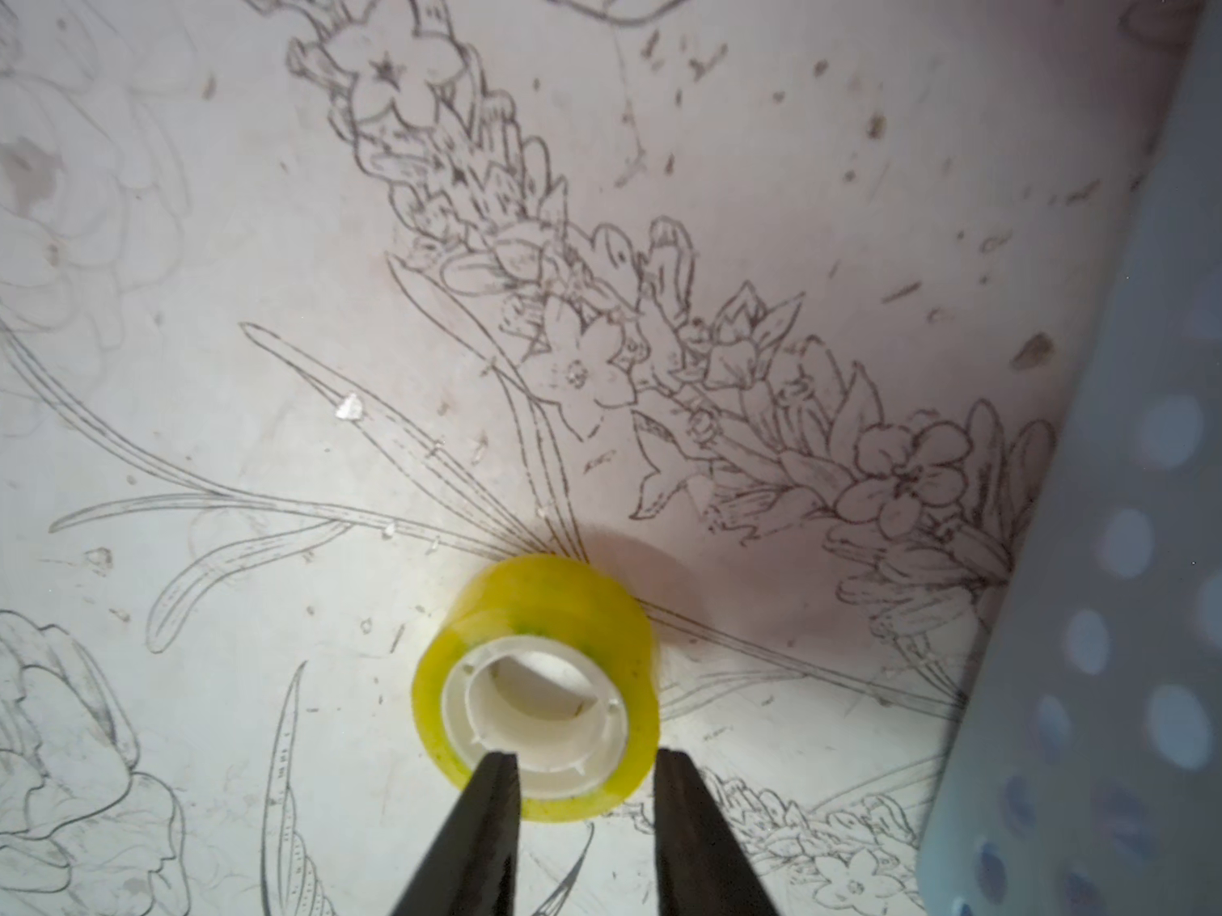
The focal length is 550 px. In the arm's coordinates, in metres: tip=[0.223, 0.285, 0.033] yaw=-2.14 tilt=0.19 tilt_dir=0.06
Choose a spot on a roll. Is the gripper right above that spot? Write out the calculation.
Roll: at (536, 675)
Spot straight below the gripper: (595, 732)
Error right in the image ≈ -0.014 m
Error up in the image ≈ 0.000 m
Image right, in the arm's axes = (cos(yaw), sin(yaw)) = (cos(-2.14), sin(-2.14)) = (-0.539, -0.842)
Image up, in the arm's axes = (-sin(yaw), cos(yaw)) = (0.842, -0.539)
Move = error right * image right + error up * image up = -0.014 * (-0.539, -0.842) + 0.000 * (0.842, -0.539) = (0.008, 0.012) m
Goal = tip + move = (0.223, 0.285) + (0.008, 0.012) = (0.231, 0.297) m
Length of the move = sqrt(0.008^2 + 0.012^2) = 0.014 m
Lined up (within 0.02 m)? 0.014 < 0.02, so yes
